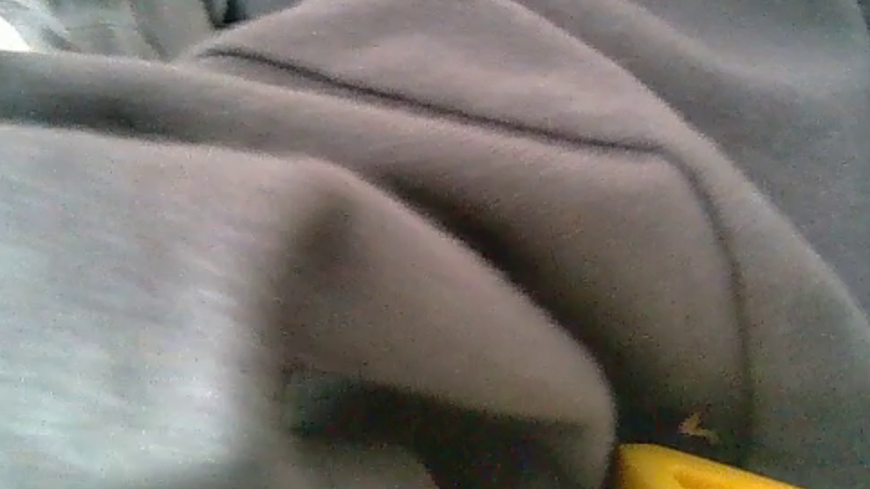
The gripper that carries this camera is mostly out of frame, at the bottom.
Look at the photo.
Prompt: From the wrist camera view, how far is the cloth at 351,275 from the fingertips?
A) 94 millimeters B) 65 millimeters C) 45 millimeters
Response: C) 45 millimeters

